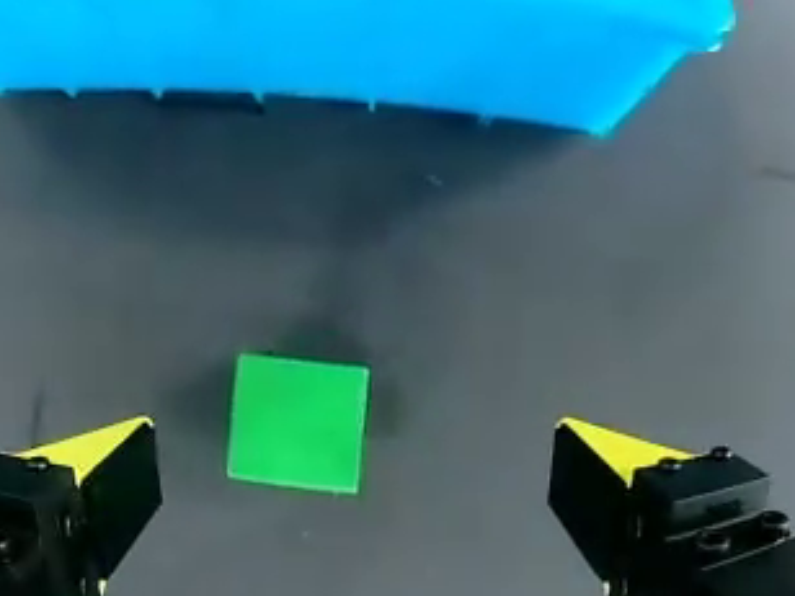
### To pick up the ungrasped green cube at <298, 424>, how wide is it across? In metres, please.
0.030 m

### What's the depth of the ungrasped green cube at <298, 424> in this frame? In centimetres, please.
11.6 cm

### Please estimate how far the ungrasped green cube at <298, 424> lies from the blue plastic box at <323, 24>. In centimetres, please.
9.1 cm

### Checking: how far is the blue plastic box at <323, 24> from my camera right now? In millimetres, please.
119 mm

